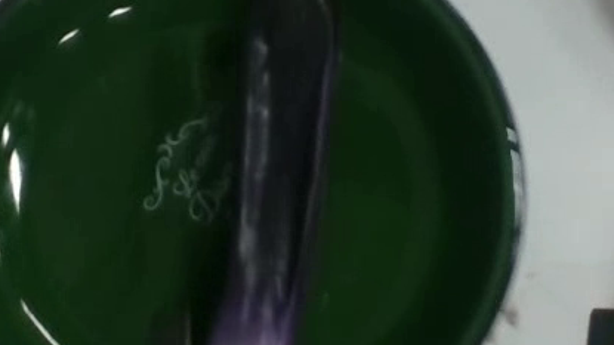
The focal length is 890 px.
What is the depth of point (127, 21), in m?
0.369
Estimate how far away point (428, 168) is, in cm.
34.4
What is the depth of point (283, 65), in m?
0.324
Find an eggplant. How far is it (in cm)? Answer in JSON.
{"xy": [289, 49], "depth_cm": 32.5}
